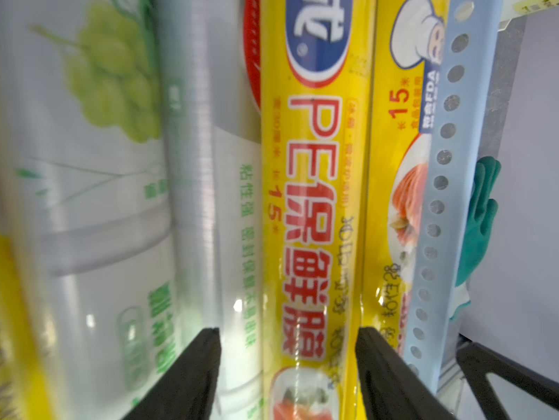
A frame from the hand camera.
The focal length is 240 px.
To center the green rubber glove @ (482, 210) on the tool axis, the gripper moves 28 centimetres to the right and 6 centimetres down.
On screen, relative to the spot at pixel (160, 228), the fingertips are lower.
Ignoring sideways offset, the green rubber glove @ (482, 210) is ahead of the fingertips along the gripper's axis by 22 centimetres.
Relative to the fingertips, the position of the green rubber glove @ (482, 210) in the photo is higher.
